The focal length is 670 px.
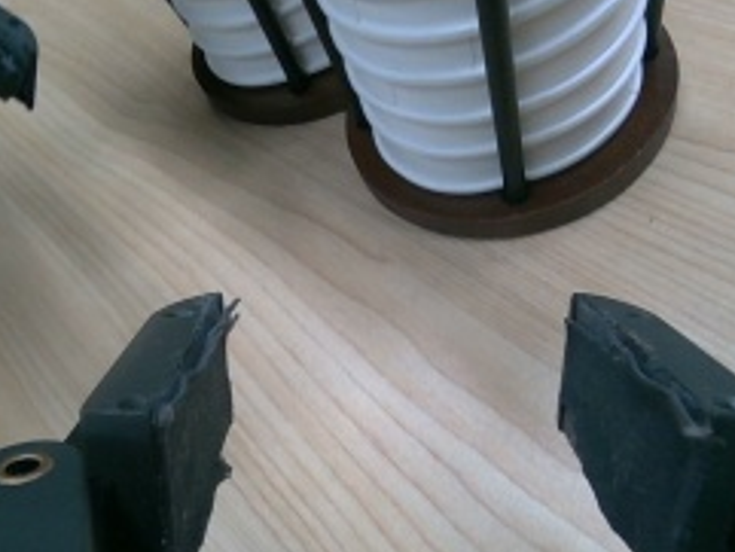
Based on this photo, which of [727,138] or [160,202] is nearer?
[727,138]

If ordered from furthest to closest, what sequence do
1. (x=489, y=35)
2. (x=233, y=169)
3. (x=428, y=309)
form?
(x=233, y=169)
(x=428, y=309)
(x=489, y=35)

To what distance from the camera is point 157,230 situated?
260 mm

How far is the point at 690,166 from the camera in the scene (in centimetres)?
20.1

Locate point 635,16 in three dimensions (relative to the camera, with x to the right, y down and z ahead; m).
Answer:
(0.069, -0.067, 0.176)

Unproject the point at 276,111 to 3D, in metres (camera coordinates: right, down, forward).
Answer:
(-0.036, -0.064, 0.261)

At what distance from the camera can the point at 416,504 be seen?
17.3cm

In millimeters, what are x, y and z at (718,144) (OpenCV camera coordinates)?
(104, -39, 201)

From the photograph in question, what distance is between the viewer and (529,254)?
0.201 m

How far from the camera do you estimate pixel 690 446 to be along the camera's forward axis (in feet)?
0.223

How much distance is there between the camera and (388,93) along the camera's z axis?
0.603 ft

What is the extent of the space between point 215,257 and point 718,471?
0.199m

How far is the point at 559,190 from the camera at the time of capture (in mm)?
197

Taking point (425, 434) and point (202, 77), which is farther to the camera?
point (202, 77)

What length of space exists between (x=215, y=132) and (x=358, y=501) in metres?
0.170

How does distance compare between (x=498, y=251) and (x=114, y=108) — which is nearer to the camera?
(x=498, y=251)

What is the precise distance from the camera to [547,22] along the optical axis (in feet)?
0.515

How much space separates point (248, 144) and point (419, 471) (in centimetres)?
15.2

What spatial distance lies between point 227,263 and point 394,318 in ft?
0.230

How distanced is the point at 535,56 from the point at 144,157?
18.4cm

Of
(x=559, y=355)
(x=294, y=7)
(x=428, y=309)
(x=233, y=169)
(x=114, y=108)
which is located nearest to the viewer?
(x=559, y=355)

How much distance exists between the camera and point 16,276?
0.895ft

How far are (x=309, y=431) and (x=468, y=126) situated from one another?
9.7cm
